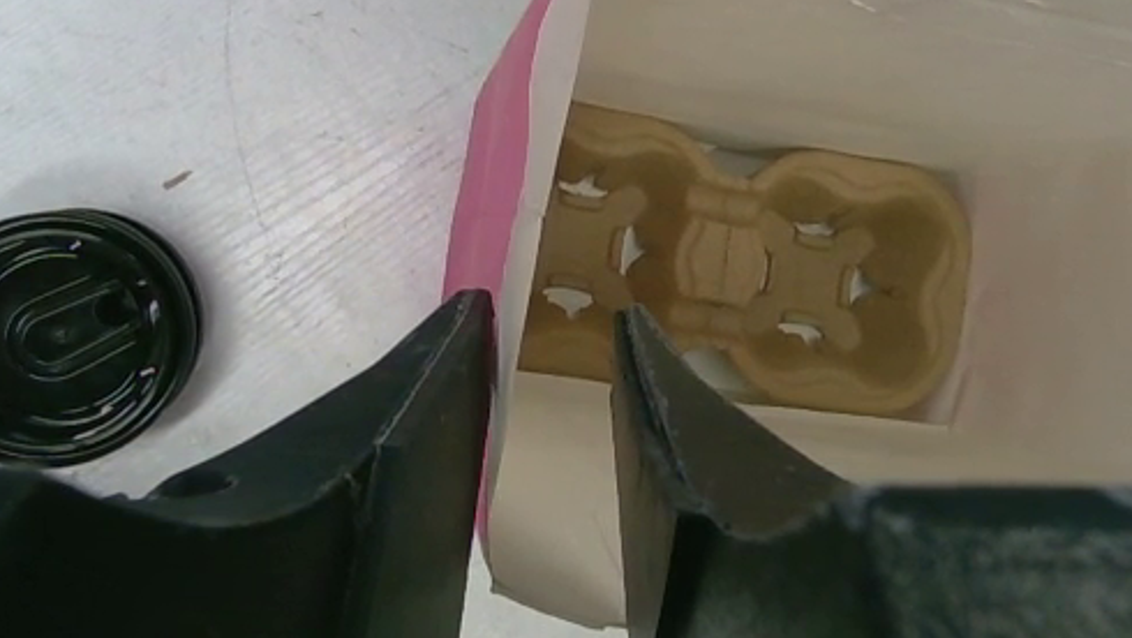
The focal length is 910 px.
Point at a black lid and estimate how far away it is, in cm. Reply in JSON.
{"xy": [54, 329], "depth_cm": 32.7}
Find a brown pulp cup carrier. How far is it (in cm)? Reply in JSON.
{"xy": [818, 271], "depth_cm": 38.4}
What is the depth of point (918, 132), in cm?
34.3
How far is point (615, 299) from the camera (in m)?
0.37
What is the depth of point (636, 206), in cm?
37.5
